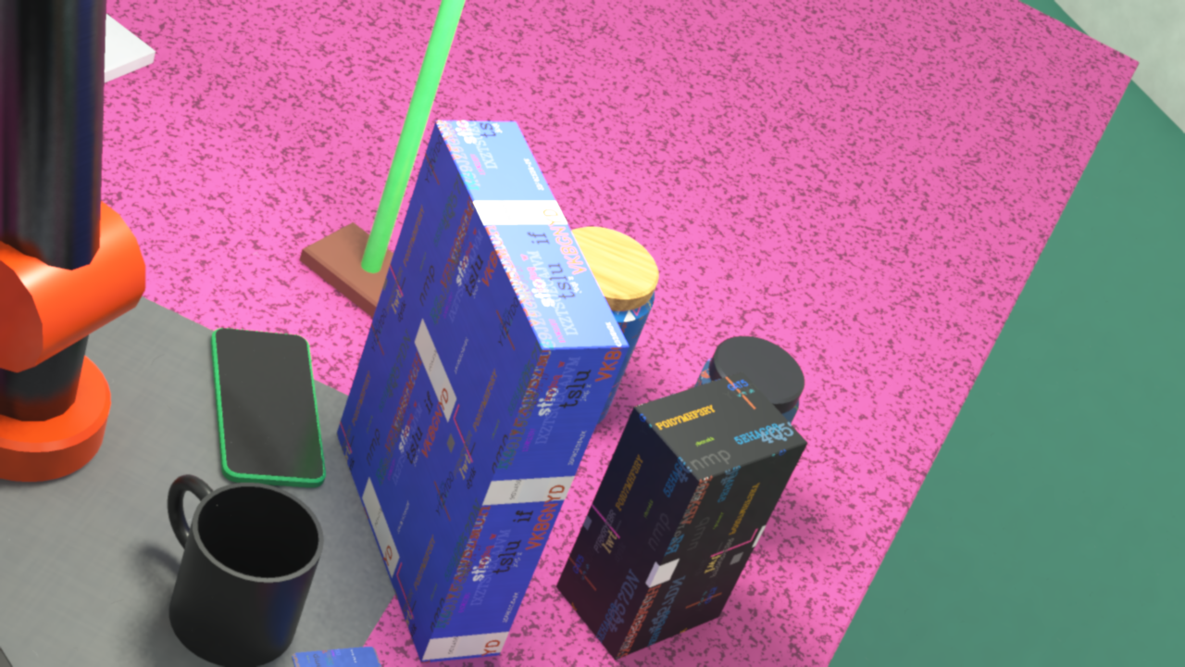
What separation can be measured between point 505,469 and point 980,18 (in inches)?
43.42

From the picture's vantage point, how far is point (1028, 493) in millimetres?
2897

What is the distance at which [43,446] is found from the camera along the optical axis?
136.9 centimetres

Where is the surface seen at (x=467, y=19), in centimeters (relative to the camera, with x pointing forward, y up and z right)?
(192.5, 27.2, -10.8)

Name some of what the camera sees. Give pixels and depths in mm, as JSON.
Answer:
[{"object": "phone", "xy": [267, 409], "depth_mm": 1488}]

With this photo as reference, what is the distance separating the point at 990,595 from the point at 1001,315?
0.97 m

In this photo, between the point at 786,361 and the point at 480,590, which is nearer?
the point at 480,590

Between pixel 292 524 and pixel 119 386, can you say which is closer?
pixel 292 524

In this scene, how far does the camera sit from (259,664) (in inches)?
52.59

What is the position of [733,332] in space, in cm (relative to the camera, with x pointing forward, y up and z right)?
(171.4, 0.1, 10.9)

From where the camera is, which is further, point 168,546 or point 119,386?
point 119,386

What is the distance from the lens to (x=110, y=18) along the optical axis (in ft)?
5.73

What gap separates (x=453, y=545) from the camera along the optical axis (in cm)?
132.4

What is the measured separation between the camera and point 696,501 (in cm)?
133.6

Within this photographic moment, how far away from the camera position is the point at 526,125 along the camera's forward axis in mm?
1834

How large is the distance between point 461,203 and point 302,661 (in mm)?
297

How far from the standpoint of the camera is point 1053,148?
2.06 meters

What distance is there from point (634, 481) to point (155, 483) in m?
0.31
